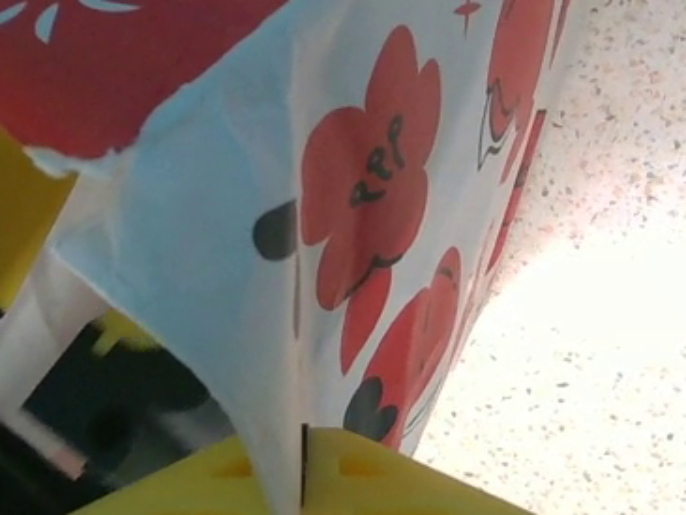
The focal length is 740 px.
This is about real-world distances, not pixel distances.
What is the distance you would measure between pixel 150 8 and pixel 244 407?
4.2 cm

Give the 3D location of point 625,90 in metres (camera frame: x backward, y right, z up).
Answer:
(-0.287, 0.109, 0.065)

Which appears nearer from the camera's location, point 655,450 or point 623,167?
point 623,167

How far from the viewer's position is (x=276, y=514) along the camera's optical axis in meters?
0.068

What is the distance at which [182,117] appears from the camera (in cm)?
6.3

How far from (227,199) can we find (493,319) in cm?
30.9

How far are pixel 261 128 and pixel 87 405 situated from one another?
57mm

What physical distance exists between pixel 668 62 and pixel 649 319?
10.9 cm

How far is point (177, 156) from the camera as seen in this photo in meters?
0.062

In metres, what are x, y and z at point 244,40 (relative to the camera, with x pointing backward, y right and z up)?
(-0.071, -0.010, 0.022)

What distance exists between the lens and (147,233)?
0.061 meters

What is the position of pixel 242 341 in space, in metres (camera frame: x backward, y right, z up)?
(-0.068, -0.009, -0.008)

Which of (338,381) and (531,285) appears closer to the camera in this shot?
(338,381)

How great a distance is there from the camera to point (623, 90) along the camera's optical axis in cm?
28.7

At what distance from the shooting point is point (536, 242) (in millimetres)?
333

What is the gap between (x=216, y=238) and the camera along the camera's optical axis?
0.213ft

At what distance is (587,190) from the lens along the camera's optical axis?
31.1cm

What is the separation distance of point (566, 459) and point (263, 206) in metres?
0.343

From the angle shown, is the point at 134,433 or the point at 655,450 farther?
the point at 655,450

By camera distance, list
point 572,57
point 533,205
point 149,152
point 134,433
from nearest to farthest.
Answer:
point 149,152 → point 134,433 → point 572,57 → point 533,205

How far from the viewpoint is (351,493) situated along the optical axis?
0.246 feet

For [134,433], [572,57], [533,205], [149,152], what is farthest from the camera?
[533,205]

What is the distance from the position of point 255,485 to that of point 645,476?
1.066 ft
